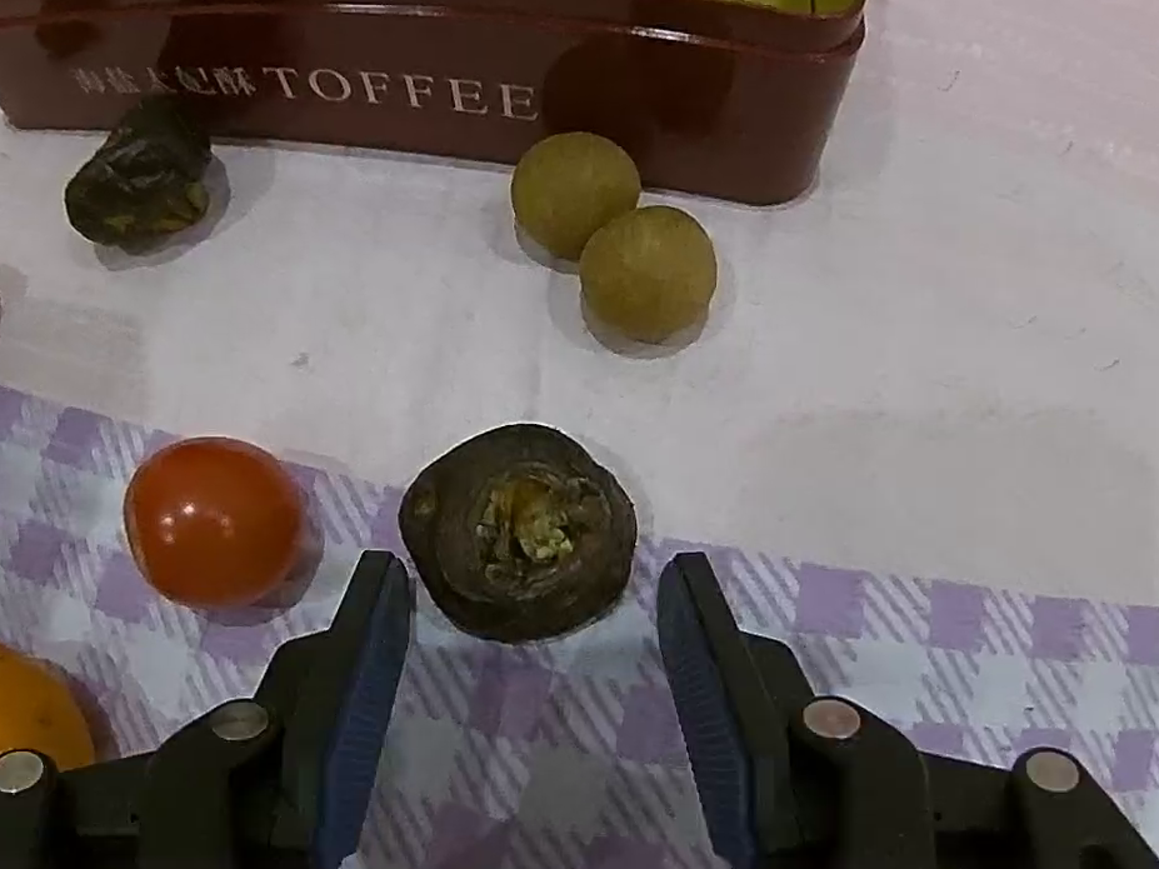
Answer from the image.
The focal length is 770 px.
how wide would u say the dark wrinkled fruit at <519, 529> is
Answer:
3.4 cm
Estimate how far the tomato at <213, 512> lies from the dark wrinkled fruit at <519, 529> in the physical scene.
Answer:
4.7 cm
